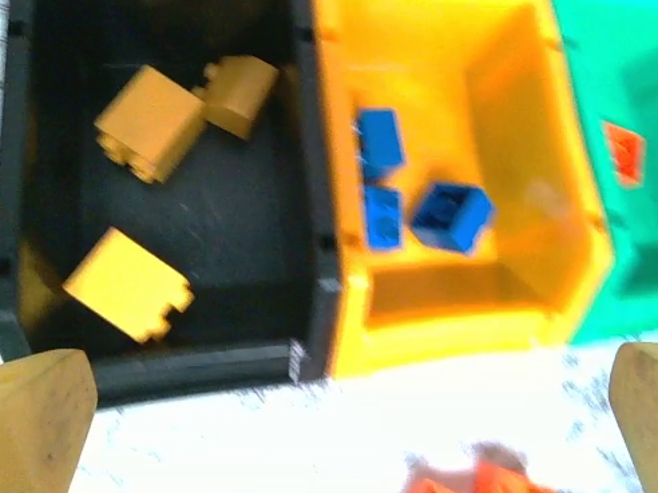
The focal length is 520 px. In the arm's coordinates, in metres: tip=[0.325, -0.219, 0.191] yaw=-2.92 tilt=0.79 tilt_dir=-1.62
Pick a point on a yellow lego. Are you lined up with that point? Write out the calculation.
Yellow lego: pixel (121, 282)
Spot straight below the gripper: (267, 356)
Error right in the image ≈ -0.062 m
Error up in the image ≈ 0.030 m
Image right, in the arm's axes = (cos(yaw), sin(yaw)) = (cos(-2.92), sin(-2.92)) = (-0.976, -0.220)
Image up, in the arm's axes = (-sin(yaw), cos(yaw)) = (0.220, -0.976)
Move = error right · image right + error up · image up = -0.062 · (-0.976, -0.220) + 0.030 · (0.220, -0.976) = (0.067, -0.016) m
New position = tip + move = (0.325, -0.219) + (0.067, -0.016) = (0.392, -0.235) m
Distance to move = √(0.067² + (-0.016)²) = 0.069 m
Lined up (within 0.02 m)? 0.069 ≥ 0.02, so no
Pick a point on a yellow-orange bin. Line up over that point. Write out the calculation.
Yellow-orange bin: pixel (454, 52)
Spot straight below the gripper: (267, 356)
Error right in the image ≈ 0.102 m
Error up in the image ≈ 0.163 m
Image right, in the arm's axes = (cos(yaw), sin(yaw)) = (cos(-2.92), sin(-2.92)) = (-0.976, -0.220)
Image up, in the arm's axes = (-sin(yaw), cos(yaw)) = (0.220, -0.976)
Move = error right · image right + error up · image up = 0.102 · (-0.976, -0.220) + 0.163 · (0.220, -0.976) = (-0.064, -0.182) m
New position = tip + move = (0.325, -0.219) + (-0.064, -0.182) = (0.261, -0.401) m
Distance to move = √((-0.064)² + (-0.182)²) = 0.193 m
Lined up before moving (within 0.02 m)? 0.193 ≥ 0.02, so no
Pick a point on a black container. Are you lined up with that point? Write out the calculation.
Black container: pixel (237, 218)
Spot straight below the gripper: (267, 356)
Error right in the image ≈ -0.013 m
Error up in the image ≈ 0.068 m
Image right, in the arm's axes = (cos(yaw), sin(yaw)) = (cos(-2.92), sin(-2.92)) = (-0.976, -0.220)
Image up, in the arm's axes = (-sin(yaw), cos(yaw)) = (0.220, -0.976)
Move = error right · image right + error up · image up = -0.013 · (-0.976, -0.220) + 0.068 · (0.220, -0.976) = (0.028, -0.064) m
New position = tip + move = (0.325, -0.219) + (0.028, -0.064) = (0.353, -0.283) m
Distance to move = √(0.028² + (-0.064)²) = 0.070 m
Lined up (within 0.02 m)? 0.070 ≥ 0.02, so no
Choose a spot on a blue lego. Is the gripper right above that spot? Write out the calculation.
Blue lego: pixel (454, 211)
Spot straight below the gripper: (267, 356)
Error right in the image ≈ 0.094 m
Error up in the image ≈ 0.069 m
Image right, in the arm's axes = (cos(yaw), sin(yaw)) = (cos(-2.92), sin(-2.92)) = (-0.976, -0.220)
Image up, in the arm's axes = (-sin(yaw), cos(yaw)) = (0.220, -0.976)
Move = error right · image right + error up · image up = 0.094 · (-0.976, -0.220) + 0.069 · (0.220, -0.976) = (-0.077, -0.088) m
New position = tip + move = (0.325, -0.219) + (-0.077, -0.088) = (0.248, -0.307) m
Distance to move = √((-0.077)² + (-0.088)²) = 0.117 m
Lined up (within 0.02 m)? 0.117 ≥ 0.02, so no
